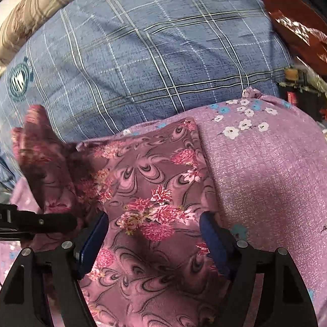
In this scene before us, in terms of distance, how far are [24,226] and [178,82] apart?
0.301 m

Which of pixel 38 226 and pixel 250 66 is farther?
pixel 250 66

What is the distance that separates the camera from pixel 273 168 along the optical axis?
13.1cm

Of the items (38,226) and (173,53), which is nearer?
(38,226)

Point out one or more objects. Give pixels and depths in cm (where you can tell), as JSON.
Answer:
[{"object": "beige cushion", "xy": [19, 28]}, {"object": "blue checked cover", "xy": [149, 63], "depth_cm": 23.7}, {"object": "lilac flowered sheet", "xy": [276, 176], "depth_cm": 12.4}]

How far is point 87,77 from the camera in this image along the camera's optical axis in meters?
0.257

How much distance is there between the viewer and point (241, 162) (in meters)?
0.151

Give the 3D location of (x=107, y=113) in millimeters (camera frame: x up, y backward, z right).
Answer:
(105, -293, -113)

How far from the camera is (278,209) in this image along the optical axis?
104 millimetres

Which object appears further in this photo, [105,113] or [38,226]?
[105,113]

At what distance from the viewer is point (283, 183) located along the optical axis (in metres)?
0.115

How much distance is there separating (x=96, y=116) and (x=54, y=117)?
12.7 centimetres

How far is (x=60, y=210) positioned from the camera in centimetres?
13.6

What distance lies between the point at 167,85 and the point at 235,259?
273 mm

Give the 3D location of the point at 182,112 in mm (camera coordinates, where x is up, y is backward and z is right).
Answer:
(99, -286, 38)

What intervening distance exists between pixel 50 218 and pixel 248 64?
15.21 inches

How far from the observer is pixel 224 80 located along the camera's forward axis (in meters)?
0.242

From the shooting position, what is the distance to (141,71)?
0.806 ft
